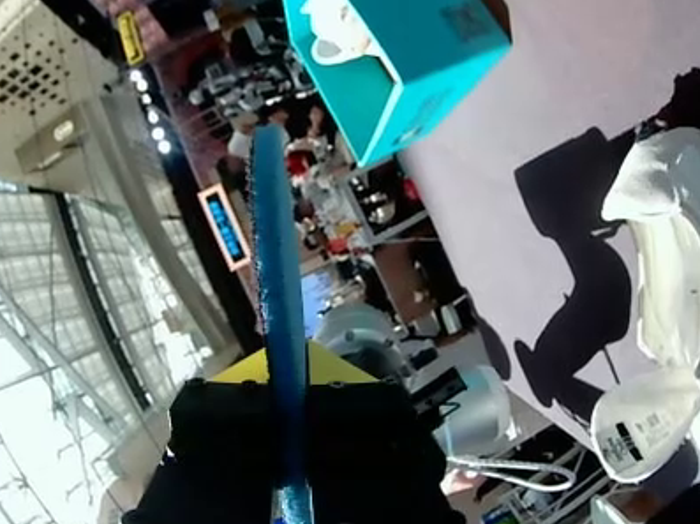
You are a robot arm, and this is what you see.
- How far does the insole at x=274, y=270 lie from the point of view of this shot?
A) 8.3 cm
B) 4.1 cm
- A
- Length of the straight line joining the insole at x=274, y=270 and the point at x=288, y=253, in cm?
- 0.5 cm
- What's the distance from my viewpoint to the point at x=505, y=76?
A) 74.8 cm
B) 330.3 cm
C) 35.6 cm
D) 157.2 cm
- C
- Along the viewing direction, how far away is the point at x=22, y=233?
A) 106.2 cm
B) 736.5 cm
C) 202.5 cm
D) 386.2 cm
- D
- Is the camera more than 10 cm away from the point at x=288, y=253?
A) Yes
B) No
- B
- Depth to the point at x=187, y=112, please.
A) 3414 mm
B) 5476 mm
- B
